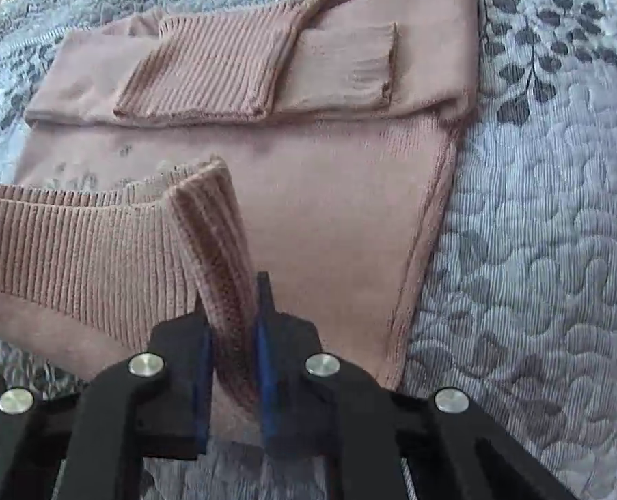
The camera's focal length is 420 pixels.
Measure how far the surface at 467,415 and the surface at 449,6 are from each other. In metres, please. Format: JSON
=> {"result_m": 0.333}
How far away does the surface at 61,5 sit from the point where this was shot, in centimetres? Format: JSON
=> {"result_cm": 55.5}
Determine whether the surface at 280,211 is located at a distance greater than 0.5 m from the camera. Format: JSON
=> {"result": false}
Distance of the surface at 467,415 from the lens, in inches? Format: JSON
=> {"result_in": 2.9}
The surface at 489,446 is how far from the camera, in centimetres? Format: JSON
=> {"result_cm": 6.6}
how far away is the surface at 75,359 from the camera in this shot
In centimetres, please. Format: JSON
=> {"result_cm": 17.0}
